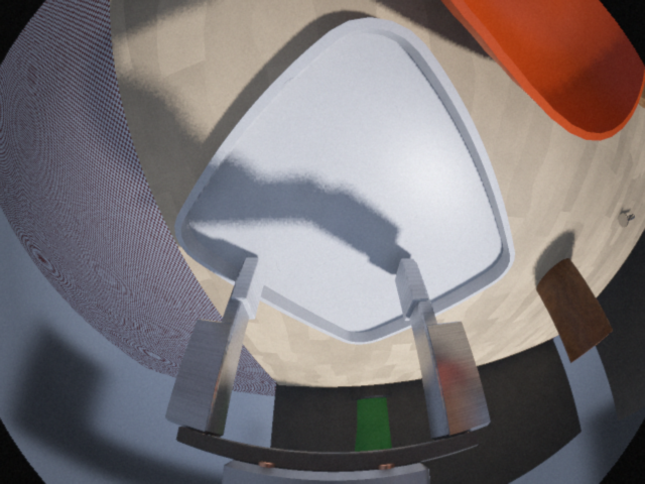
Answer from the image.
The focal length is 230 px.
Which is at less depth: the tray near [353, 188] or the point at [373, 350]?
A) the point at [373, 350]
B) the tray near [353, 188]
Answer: B
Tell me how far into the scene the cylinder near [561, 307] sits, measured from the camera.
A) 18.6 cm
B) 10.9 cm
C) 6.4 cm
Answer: B
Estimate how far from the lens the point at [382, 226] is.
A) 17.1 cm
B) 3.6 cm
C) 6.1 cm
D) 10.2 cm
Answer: D
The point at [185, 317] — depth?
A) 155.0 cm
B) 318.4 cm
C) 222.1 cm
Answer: A
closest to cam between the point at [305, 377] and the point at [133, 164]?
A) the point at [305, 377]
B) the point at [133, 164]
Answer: A
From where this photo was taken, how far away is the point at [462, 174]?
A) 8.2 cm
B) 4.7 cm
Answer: A
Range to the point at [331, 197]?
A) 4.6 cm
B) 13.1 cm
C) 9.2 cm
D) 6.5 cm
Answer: C
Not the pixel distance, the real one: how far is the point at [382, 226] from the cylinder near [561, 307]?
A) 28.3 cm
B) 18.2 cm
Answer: B
